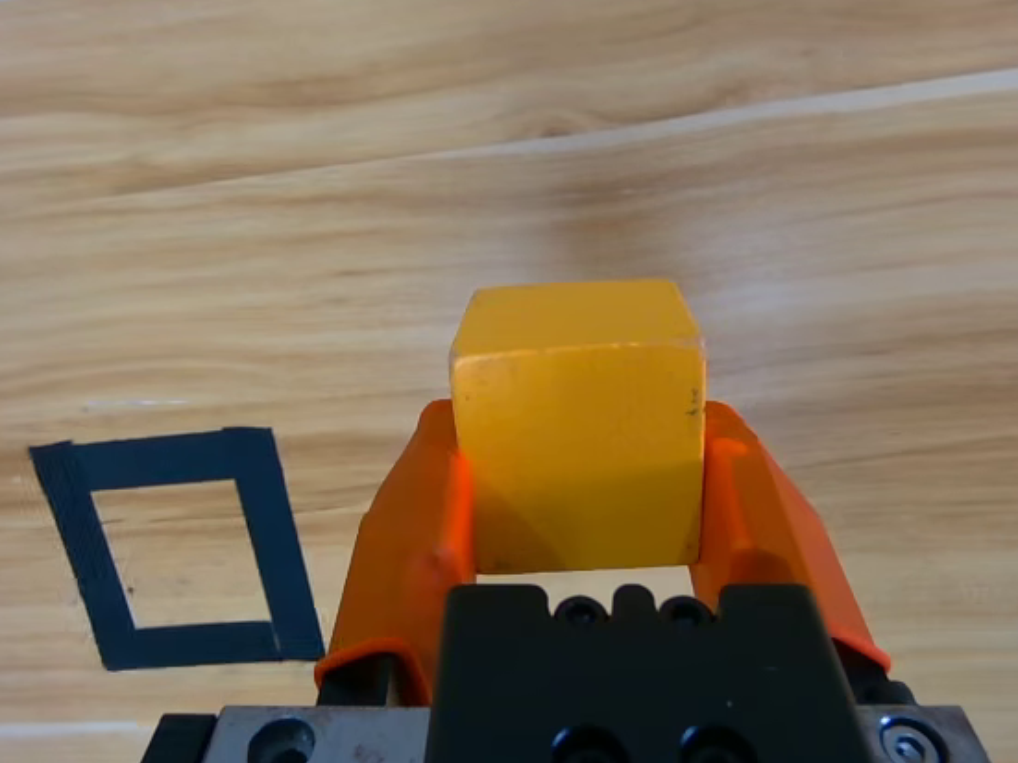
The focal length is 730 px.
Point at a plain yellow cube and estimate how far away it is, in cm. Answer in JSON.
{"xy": [577, 375], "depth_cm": 11.6}
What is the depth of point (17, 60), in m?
0.235
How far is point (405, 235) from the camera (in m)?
0.239
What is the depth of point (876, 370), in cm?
23.6
